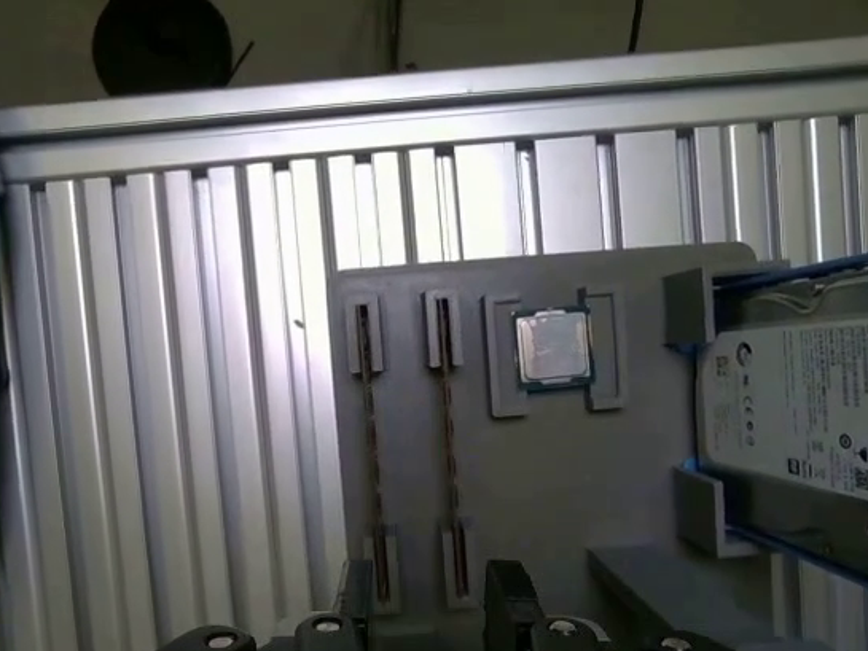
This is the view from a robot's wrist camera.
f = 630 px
[request] Of right or left, which half of the picture contains the hard drive at pixel (798,398)?
[reply] Right.
[request] Looking through the camera, which side of the hard drive at pixel (798,398) does the square silver chip at pixel (553,347) not sit on, right or left?
[reply] Right.
